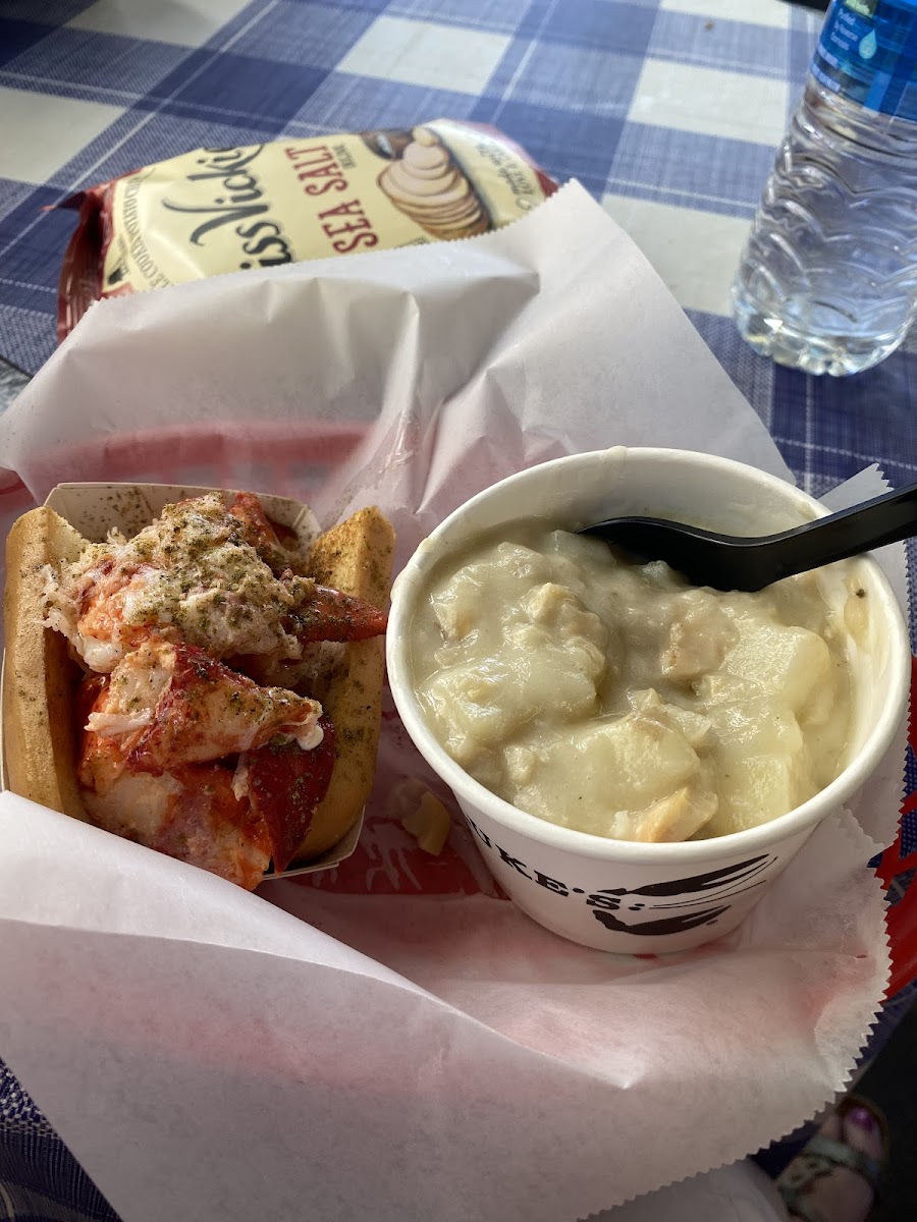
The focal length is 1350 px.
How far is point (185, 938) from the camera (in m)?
0.279
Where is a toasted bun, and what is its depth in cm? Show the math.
Pixel: (353, 671)
Opposite edges: (330, 847), (362, 509)
Apparent size = √((362 − 330)² + (847 − 509)²) = 340 px
Physical size ≈ 8.7 cm
Distance from the camera = focal length × physical size ÷ apparent size = 1350 × 8.7 ÷ 340 = 34.5 cm
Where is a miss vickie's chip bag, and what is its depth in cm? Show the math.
Pixel: (292, 207)
Opposite edges: (68, 246), (531, 163)
Apparent size = √((531 − 68)² + (246 − 163)²) = 470 px
Physical size ≈ 16.2 cm
Distance from the camera = focal length × physical size ÷ apparent size = 1350 × 16.2 ÷ 470 = 46.5 cm
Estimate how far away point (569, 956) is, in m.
0.340
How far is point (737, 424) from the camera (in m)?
0.384
